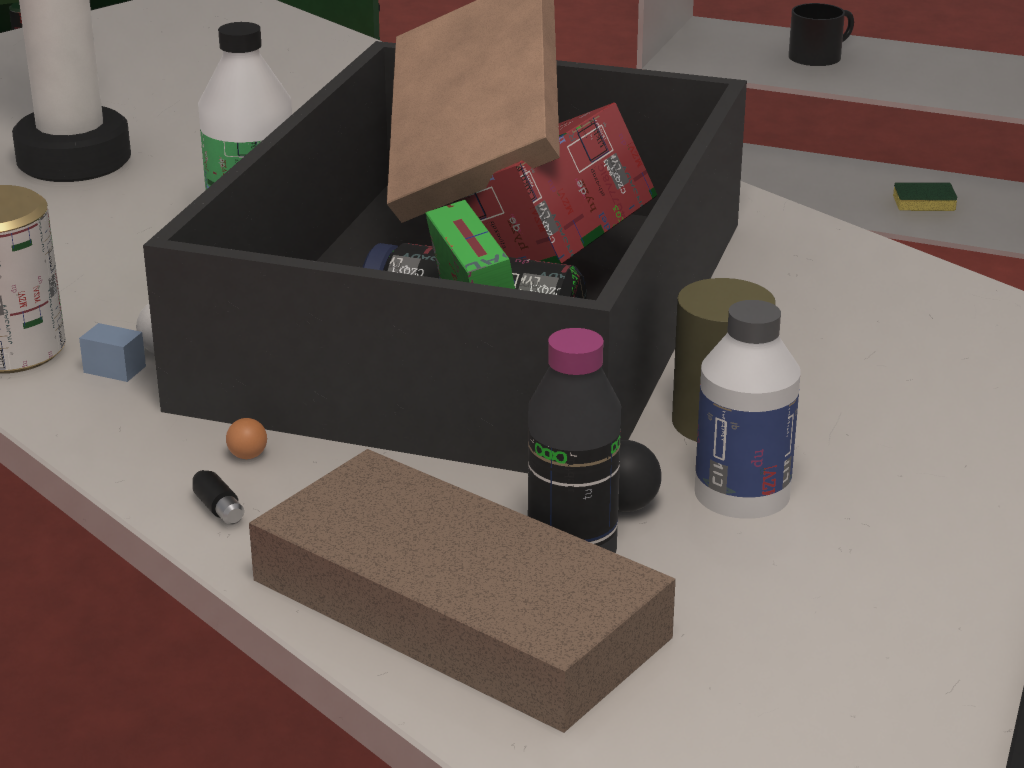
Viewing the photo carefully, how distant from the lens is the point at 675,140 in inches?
57.28

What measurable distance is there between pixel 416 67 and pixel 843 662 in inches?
23.35

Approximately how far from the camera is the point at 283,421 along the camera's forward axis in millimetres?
1205

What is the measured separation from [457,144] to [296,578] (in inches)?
15.16

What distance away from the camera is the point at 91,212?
59.38 inches

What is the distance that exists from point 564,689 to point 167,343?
40.4cm

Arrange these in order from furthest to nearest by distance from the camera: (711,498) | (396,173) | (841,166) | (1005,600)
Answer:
(841,166)
(396,173)
(711,498)
(1005,600)

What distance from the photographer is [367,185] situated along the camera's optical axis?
150.3cm

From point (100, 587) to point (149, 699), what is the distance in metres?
0.22

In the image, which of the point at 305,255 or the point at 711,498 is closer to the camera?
the point at 711,498

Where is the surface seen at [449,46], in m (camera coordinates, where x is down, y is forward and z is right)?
(-0.247, 1.380, -0.046)

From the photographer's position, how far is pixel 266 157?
4.286 feet

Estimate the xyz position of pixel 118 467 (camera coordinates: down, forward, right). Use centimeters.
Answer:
(5.2, 117.3, -24.4)

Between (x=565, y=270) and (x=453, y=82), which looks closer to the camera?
(x=565, y=270)

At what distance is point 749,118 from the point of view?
11.068ft

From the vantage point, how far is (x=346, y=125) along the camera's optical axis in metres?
1.44

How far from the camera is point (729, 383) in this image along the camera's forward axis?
1.08m
